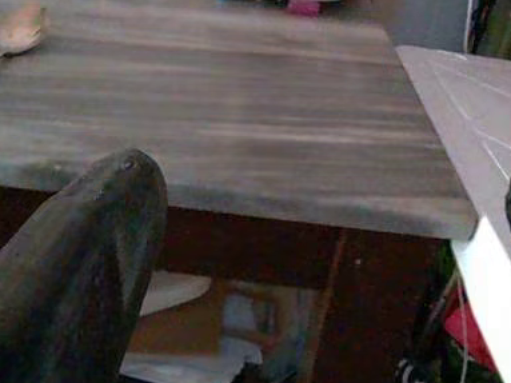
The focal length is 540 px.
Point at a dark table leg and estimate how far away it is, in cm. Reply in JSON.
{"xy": [371, 298], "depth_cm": 34.4}
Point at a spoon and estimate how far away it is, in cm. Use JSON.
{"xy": [19, 34], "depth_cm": 40.2}
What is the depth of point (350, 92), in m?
0.427
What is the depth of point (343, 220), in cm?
29.7
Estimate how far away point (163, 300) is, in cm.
75.6
